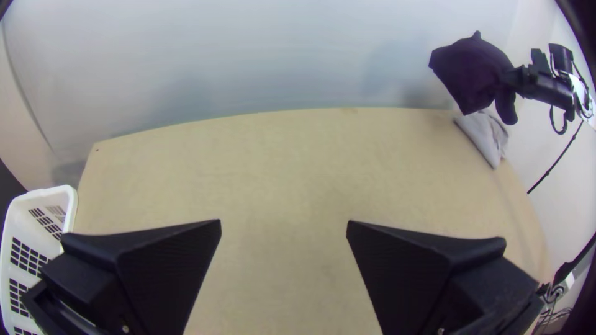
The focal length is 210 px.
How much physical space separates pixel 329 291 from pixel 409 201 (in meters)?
0.205

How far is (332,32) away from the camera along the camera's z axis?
42.3cm

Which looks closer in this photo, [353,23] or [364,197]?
[364,197]

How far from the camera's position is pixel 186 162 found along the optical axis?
1.098 ft

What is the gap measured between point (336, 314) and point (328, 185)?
0.191m

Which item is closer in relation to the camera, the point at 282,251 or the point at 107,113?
the point at 282,251

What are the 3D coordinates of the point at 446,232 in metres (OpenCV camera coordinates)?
(0.282, 0.105, 0.281)

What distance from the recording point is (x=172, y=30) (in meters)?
0.337

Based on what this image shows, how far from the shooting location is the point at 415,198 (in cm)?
32.2

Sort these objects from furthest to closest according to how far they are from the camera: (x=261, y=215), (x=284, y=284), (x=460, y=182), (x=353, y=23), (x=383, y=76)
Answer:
(x=383, y=76) → (x=353, y=23) → (x=460, y=182) → (x=261, y=215) → (x=284, y=284)

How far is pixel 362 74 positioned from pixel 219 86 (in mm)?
390

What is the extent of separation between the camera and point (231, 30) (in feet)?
1.237

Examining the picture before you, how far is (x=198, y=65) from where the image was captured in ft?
1.379

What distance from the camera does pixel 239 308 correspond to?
0.211 meters

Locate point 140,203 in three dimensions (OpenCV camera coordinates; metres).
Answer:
(-0.223, 0.050, 0.280)

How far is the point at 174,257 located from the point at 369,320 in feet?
0.840

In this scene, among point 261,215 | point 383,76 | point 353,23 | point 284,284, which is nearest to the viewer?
point 284,284

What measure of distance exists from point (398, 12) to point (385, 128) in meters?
0.335

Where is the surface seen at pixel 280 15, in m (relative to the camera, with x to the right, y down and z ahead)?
(-0.004, -0.338, 0.372)

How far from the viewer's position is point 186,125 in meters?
0.390

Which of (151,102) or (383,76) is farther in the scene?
(383,76)

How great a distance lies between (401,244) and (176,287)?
81 mm

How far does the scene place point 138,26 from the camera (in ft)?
0.982
